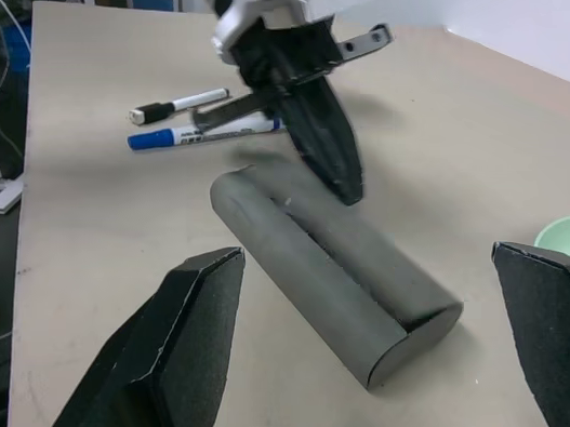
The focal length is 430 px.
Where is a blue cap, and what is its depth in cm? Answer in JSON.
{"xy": [160, 138], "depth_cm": 31.6}
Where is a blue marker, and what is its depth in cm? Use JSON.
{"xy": [254, 123], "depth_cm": 36.1}
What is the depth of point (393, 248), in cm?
23.4
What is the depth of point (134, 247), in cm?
23.9
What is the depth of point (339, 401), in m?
0.18
